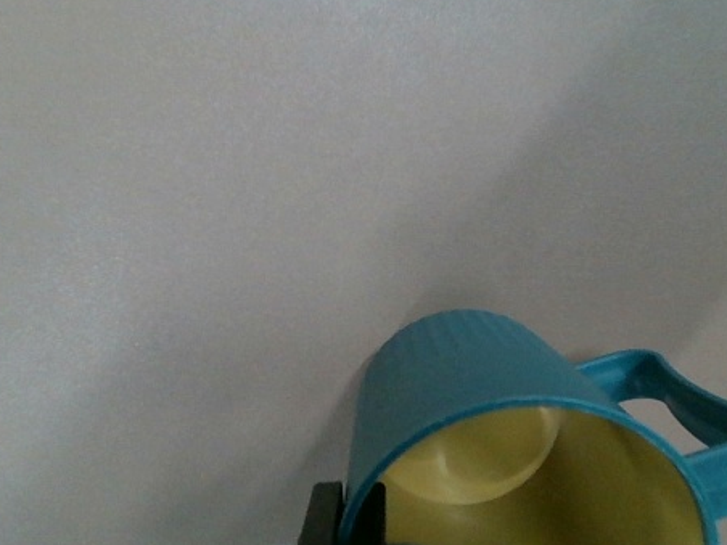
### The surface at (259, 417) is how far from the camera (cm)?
24.1 centimeters

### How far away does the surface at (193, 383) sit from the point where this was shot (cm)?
23.8 centimeters

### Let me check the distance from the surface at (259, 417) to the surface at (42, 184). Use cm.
11.4 centimeters

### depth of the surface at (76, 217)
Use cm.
22.5 centimeters

